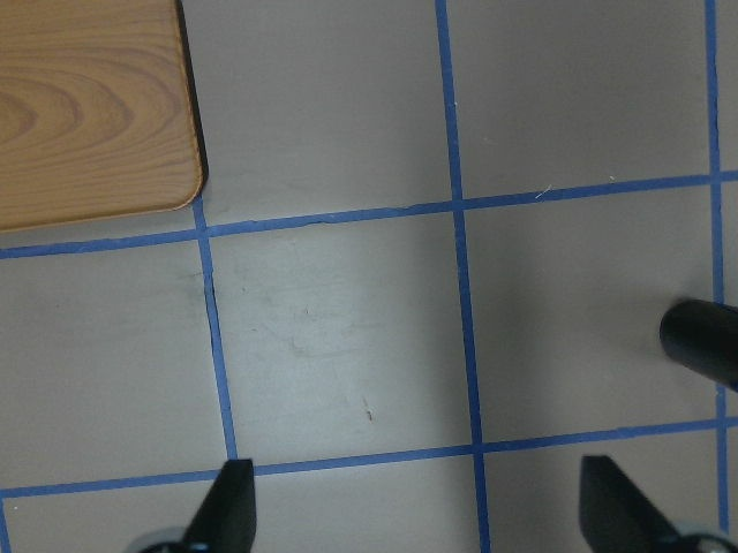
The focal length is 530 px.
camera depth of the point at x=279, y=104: 48.7 cm
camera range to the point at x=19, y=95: 48.3 cm
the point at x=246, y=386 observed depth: 51.8 cm
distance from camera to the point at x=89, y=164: 49.0 cm
